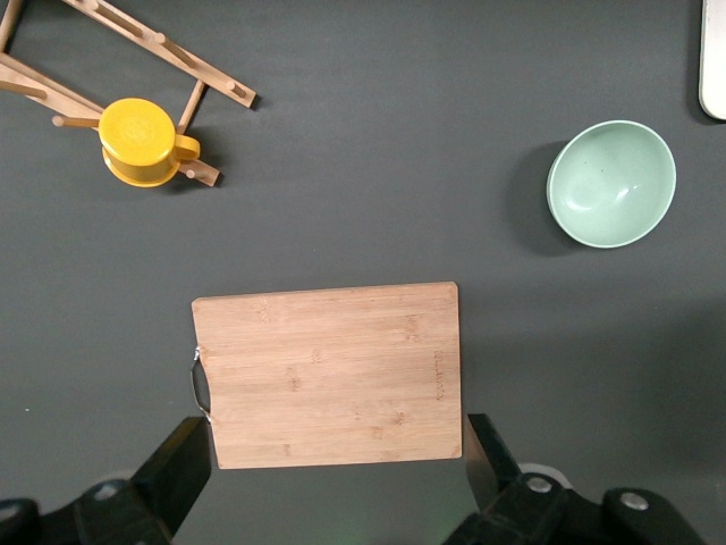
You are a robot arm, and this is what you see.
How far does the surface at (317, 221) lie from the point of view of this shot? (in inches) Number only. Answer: 21.0
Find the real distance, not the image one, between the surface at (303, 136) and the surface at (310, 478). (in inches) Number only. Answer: 17.8
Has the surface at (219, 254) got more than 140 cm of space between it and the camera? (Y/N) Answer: N
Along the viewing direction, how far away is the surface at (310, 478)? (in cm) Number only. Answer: 60.6
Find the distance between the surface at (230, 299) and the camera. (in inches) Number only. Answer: 21.5
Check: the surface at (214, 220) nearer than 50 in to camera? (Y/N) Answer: Y
